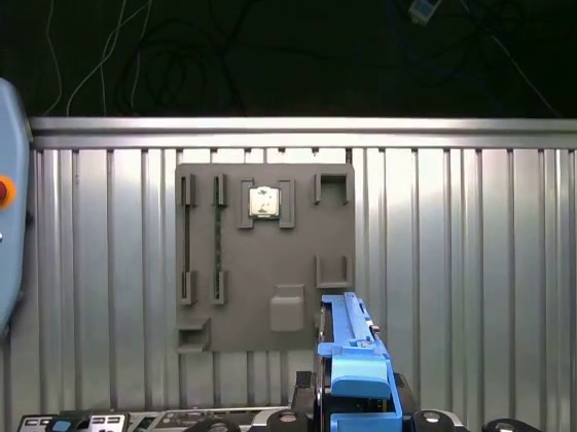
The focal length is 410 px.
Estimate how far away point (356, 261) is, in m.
0.487
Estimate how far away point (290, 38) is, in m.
1.299
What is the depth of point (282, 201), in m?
0.461
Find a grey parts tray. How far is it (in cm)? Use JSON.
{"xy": [265, 229], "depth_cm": 46.7}
